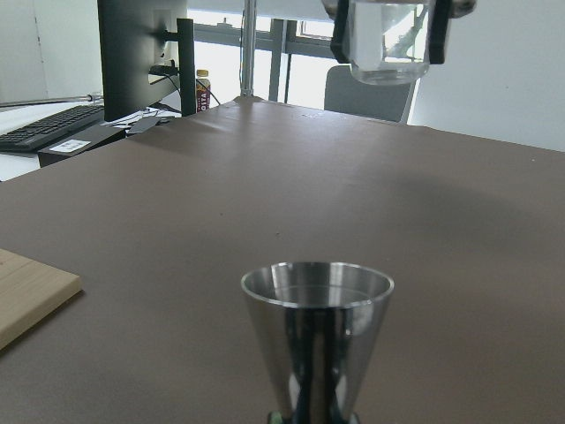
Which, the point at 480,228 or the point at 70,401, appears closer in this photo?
the point at 70,401

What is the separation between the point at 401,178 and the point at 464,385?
0.506 m

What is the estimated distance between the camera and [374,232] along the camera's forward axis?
59.9 centimetres

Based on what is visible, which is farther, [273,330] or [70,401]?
[70,401]

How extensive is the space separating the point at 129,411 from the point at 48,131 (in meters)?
1.011

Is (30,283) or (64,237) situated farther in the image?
(64,237)

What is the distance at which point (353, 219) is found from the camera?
0.631 meters

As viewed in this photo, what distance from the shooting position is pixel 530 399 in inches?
13.88

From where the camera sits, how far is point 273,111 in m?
1.221

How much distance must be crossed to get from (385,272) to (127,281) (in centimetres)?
30.3

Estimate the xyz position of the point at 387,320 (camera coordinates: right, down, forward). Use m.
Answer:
(0.109, 0.111, 0.431)

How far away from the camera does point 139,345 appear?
371 millimetres

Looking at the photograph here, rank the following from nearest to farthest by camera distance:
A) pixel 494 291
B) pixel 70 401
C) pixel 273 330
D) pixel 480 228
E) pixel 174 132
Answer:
pixel 273 330 → pixel 70 401 → pixel 494 291 → pixel 480 228 → pixel 174 132

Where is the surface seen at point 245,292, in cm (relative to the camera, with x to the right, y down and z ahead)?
(-1.1, 2.4, 12.5)

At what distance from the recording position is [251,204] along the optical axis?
648 millimetres

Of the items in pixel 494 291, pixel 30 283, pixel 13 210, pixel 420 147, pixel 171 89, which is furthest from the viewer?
pixel 171 89

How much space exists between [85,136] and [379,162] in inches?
27.21

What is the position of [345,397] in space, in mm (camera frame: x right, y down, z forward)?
(18, 52, 118)

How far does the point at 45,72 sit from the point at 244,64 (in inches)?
52.44

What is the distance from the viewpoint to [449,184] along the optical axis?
803 millimetres

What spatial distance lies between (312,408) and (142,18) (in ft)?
3.306

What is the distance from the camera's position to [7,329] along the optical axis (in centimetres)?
35.4

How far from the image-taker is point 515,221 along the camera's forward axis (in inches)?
26.68
